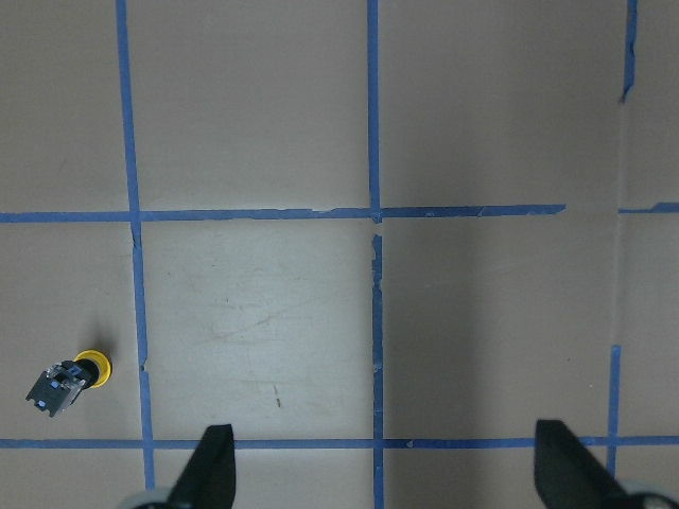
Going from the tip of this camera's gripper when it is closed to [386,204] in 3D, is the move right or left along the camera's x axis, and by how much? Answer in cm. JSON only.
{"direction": "right", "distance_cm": 3.1}

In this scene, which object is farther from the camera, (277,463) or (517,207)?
(277,463)

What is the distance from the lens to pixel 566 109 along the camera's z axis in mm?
473

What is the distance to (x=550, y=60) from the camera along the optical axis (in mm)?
468

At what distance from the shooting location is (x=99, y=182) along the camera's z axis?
1.609ft

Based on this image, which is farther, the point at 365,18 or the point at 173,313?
the point at 173,313

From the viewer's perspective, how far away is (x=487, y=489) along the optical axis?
0.515 m

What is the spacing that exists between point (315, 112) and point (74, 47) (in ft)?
0.796

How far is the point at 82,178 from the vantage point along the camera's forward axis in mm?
490

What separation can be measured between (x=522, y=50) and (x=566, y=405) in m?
0.356

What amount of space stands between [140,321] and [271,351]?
0.137 meters

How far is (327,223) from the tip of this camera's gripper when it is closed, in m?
0.343

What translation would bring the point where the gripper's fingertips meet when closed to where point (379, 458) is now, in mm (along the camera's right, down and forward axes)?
(26, 154, 354)

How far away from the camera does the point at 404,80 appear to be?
473 mm

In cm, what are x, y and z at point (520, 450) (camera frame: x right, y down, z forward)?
(18.4, 20.1, 51.0)

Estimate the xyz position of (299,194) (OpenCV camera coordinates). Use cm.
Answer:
(-4.2, -6.1, 48.7)

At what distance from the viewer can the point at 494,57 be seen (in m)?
0.469

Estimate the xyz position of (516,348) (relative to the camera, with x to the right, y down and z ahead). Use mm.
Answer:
(176, 93, 499)

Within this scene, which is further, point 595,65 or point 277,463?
point 277,463

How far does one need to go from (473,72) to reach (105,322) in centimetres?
44.4

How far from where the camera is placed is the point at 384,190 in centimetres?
48.5

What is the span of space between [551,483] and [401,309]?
0.363 metres

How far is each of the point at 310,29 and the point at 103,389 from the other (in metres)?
0.421

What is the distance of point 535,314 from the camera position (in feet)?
1.623

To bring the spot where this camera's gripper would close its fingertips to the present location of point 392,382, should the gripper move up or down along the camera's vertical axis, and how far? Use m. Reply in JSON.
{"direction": "down", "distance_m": 0.072}
